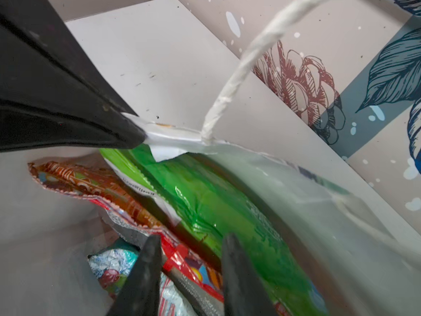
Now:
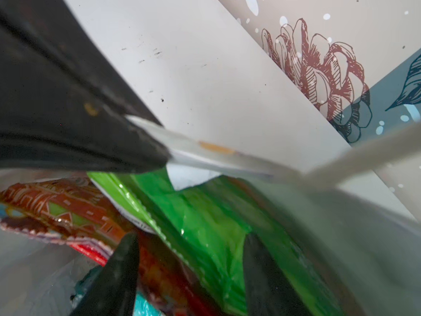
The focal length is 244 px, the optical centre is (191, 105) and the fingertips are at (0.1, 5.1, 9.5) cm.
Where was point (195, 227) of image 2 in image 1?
[173, 184]
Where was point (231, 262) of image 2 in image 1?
[197, 205]
